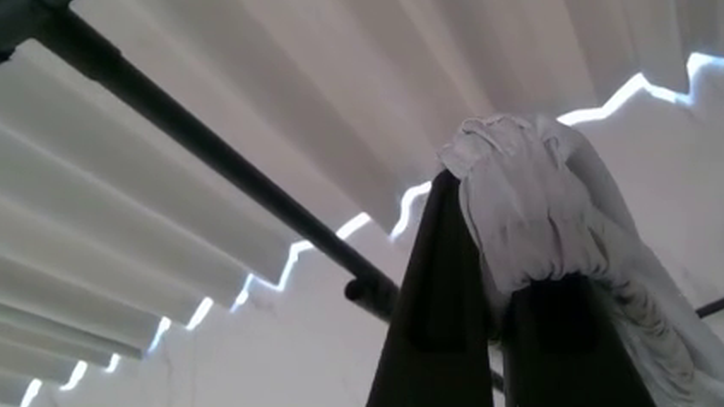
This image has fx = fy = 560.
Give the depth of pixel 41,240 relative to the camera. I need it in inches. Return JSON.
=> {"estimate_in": 54}
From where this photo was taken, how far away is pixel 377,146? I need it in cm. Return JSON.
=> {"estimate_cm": 135}
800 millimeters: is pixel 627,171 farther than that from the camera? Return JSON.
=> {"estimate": true}
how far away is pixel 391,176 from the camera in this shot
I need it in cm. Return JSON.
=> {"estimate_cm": 144}
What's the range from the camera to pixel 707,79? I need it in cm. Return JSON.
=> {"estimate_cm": 123}
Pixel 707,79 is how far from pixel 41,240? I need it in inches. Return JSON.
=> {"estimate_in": 63}
